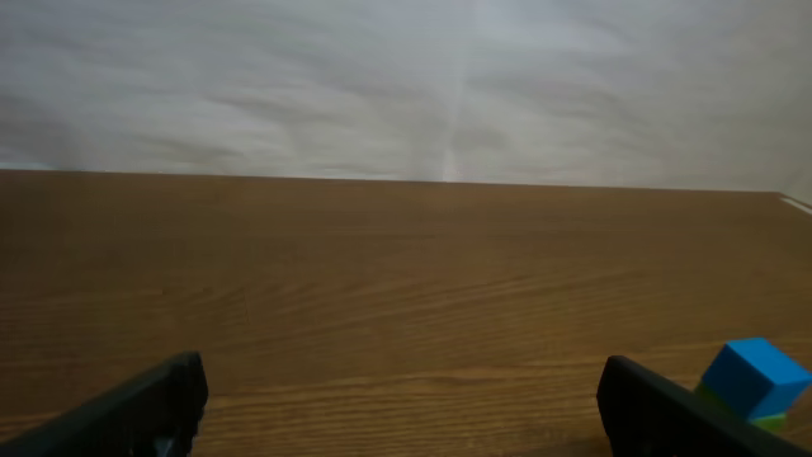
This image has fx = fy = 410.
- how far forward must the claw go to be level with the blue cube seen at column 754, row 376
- I'd say 5.1 in.
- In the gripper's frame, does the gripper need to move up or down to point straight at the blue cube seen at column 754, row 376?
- It's down in the gripper's frame.
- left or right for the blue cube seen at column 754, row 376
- Right, as far as I can tell.
